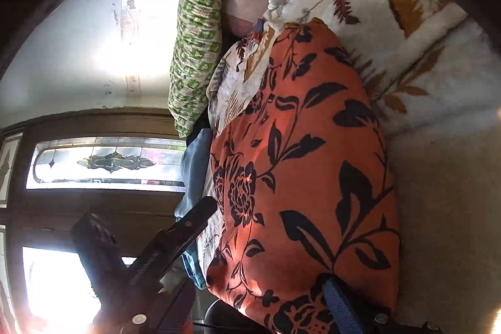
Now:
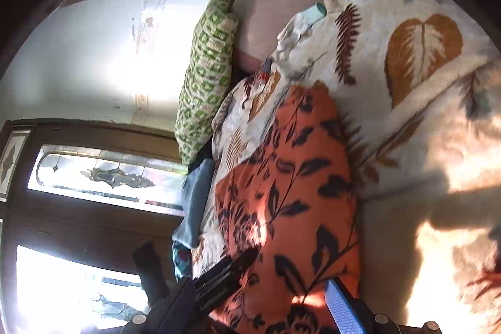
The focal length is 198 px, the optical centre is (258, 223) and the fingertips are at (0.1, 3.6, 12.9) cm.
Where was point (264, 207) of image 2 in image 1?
[262, 154]
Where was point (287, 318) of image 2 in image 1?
[310, 291]
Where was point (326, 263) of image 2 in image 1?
[357, 215]
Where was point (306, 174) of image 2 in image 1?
[314, 104]
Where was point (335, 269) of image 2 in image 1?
[370, 224]
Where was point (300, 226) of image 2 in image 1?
[313, 168]
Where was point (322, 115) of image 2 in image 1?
[325, 43]
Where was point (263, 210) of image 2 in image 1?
[262, 157]
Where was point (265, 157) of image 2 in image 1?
[263, 102]
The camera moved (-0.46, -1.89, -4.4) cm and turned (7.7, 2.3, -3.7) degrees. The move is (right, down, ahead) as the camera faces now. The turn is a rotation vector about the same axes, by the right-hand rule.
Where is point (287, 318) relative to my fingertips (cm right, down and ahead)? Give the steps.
Same point in image 1: (310, 291)
Lens distortion: too large to triangulate
Depth ~ 15.7 cm
Right of the camera ~ 2.6 cm
Down from the camera ~ 8.3 cm
Offset = (right, down, depth) - fingertips = (2.6, 8.3, 15.7) - (0.1, 3.6, 12.9) = (2.5, 4.7, 2.8) cm
Between the fingers? no
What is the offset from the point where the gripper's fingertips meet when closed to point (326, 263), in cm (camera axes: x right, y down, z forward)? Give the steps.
Same point in image 1: (357, 215)
Lens distortion: too large to triangulate
Depth ~ 13.6 cm
Right of the camera ~ 5.0 cm
Down from the camera ~ 2.9 cm
Offset = (right, down, depth) - fingertips = (5.0, 2.9, 13.6) - (0.1, 3.6, 12.9) = (4.9, -0.7, 0.7) cm
Between the fingers? maybe
